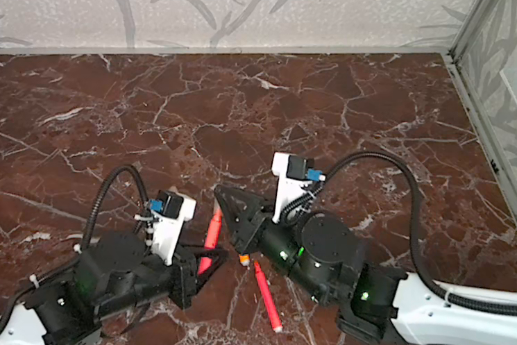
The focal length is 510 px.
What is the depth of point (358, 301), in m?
0.603
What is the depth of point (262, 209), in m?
0.672
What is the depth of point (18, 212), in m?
0.971
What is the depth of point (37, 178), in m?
1.018
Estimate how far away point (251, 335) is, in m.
0.830
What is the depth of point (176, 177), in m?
1.018
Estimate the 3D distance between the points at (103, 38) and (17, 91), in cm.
24.2
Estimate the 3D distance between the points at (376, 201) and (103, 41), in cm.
72.2
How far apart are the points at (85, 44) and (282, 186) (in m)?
0.750
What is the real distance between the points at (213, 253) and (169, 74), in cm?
55.6
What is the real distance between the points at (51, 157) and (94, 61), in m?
0.280
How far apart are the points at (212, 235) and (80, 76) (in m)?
0.599
